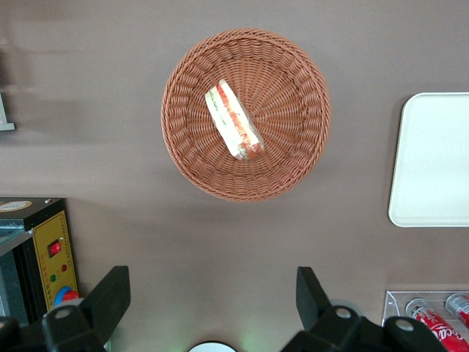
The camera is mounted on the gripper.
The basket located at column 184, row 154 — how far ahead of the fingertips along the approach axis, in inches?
14.7 in

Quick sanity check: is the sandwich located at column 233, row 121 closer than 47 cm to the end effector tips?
yes

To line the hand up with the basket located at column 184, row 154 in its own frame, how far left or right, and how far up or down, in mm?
left by 82 mm, up by 38 mm

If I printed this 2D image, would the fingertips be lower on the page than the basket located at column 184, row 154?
yes

